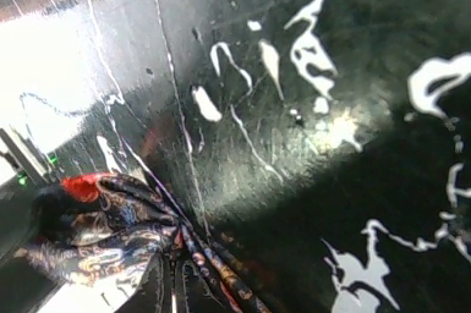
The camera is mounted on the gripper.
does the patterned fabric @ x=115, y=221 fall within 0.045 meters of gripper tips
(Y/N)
Y.
